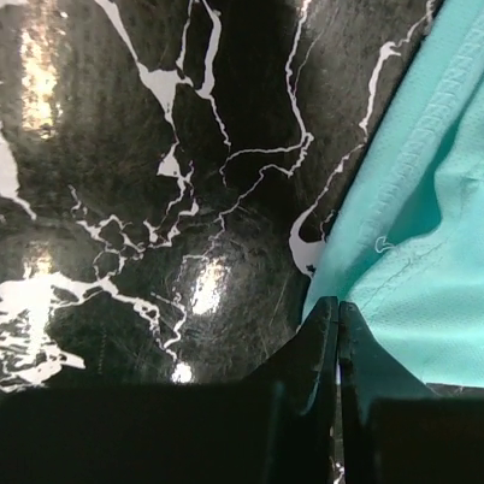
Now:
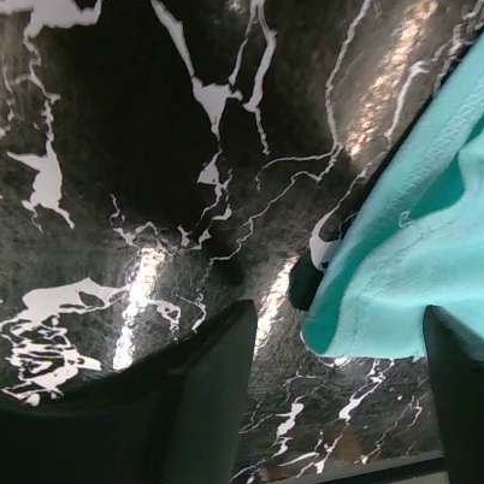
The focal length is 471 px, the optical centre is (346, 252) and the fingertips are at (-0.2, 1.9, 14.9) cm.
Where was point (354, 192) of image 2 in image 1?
[333, 187]
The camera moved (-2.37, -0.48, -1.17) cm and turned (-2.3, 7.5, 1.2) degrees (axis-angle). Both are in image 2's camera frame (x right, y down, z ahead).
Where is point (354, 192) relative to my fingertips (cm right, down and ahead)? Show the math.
Match in image 1: (333, 187)
Lens distortion: small
Without the rotation = (333, 187) rotated by (2.3, -7.5, -1.2) degrees = (269, 168)
Disparity in x = 269 - 354 = -85 px
Pixels from centre = 269 - 346 = -77 px
Depth = (focal length × move right - pixels from centre × move ahead) / disparity = (471 × (-2.37) - (-77) × (-1.17)) / (-85) = (-1116.27 - 90.09) / (-85) = -1206.36 / (-85) = 14.2 cm
Right of the camera = (x - centre x) × depth / focal length = (354 - 346) × 14.2 / 471 = 0.2 cm
Down from the camera = (y - centre y) × depth / focal length = (192 - 252) × 14.2 / 471 = -1.8 cm
Offset = (right, down, depth) - fingertips = (0.2, -1.8, 14.2) - (-0.2, 1.9, 14.9) = (0.4, -3.7, -0.7) cm
Between the fingers? no
